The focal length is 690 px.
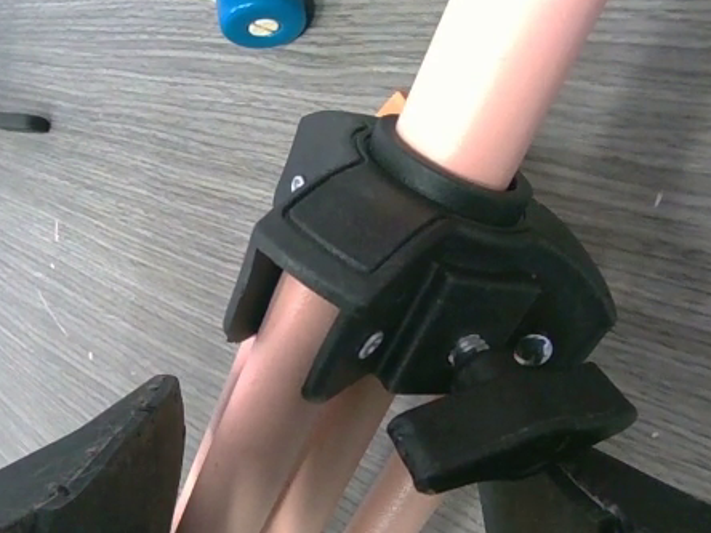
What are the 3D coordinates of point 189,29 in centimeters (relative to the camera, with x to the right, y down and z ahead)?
(-6.2, -8.9, 26.5)

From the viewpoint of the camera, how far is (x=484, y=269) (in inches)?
3.80

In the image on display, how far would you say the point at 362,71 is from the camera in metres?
0.207

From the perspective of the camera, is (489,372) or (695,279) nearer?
(489,372)

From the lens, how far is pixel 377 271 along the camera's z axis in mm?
89

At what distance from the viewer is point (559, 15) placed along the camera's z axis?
8.8cm

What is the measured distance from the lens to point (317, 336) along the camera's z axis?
0.097 metres

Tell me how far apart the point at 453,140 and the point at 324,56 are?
0.438 ft

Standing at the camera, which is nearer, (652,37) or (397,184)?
(397,184)

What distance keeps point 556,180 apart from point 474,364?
0.082m

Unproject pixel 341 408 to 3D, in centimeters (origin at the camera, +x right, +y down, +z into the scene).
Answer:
(-0.2, 2.3, 10.9)

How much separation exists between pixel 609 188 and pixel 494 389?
3.26 inches

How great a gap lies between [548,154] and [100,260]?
0.691ft

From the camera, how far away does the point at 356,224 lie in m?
0.092

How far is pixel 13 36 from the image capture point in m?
0.372

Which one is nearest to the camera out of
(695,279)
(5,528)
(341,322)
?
(5,528)

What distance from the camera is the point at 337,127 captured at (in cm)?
10.4

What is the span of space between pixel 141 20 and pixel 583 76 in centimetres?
19.7

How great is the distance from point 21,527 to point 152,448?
0.047 metres

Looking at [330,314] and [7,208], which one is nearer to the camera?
[330,314]

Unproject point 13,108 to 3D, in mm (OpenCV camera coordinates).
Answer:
(-182, -84, 369)

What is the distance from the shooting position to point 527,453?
0.302 feet

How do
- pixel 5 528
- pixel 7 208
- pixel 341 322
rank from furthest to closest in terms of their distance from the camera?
pixel 7 208 → pixel 341 322 → pixel 5 528
